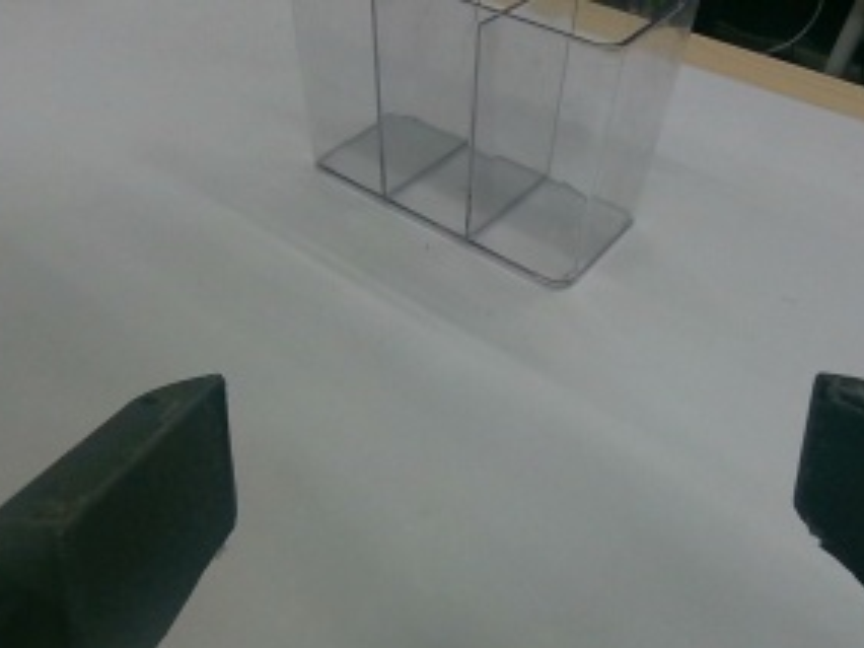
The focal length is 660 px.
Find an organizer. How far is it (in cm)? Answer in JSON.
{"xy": [488, 101], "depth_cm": 20.4}
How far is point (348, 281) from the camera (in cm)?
23.3
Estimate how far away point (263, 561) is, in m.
0.164
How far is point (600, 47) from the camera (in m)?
0.173
